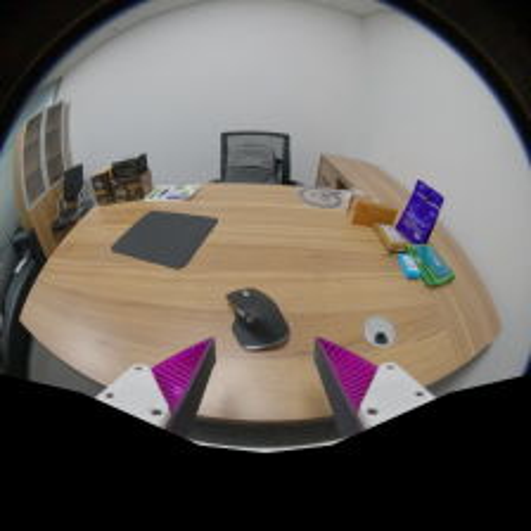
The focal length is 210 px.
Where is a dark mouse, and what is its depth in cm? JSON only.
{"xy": [259, 323], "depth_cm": 29.3}
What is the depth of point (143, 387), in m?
0.075
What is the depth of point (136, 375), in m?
0.084
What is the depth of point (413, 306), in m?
0.364
